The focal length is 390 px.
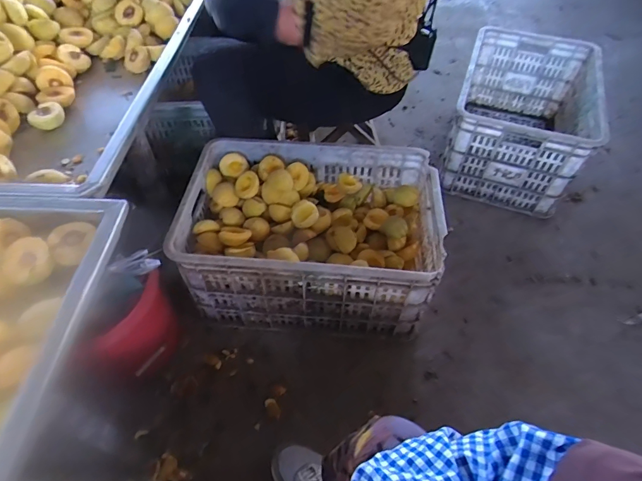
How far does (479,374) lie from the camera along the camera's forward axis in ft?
3.030

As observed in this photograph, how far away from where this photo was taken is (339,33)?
748 mm

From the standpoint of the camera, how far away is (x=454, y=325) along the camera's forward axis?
98.2 cm

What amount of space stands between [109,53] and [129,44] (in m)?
0.055

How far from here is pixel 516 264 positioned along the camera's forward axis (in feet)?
3.759

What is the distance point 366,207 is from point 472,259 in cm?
36.3

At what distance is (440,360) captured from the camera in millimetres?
904

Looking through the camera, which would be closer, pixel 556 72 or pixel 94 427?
pixel 94 427

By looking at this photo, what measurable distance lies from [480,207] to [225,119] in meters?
0.799

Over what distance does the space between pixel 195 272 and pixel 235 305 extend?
0.143 metres

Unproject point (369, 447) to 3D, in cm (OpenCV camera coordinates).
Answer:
(4.8, 20.6, 38.9)

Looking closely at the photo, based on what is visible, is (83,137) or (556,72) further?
(556,72)

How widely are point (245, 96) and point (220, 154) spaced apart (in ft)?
0.483

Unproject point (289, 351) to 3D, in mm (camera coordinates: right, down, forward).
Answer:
(-75, 263, 927)

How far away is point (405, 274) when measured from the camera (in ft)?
2.304

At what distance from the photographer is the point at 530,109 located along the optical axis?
150.3 cm

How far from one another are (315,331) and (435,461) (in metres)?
0.604

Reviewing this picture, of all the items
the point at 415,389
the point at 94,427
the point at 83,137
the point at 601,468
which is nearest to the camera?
the point at 601,468

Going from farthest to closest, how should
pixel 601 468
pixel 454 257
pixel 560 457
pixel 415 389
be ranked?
pixel 454 257, pixel 415 389, pixel 560 457, pixel 601 468

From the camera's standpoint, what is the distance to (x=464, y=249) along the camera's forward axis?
3.618 ft

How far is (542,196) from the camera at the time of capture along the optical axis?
3.940ft

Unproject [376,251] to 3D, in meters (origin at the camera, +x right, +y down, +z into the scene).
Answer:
(0.125, 0.025, 0.877)

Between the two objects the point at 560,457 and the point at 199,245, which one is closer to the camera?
the point at 560,457
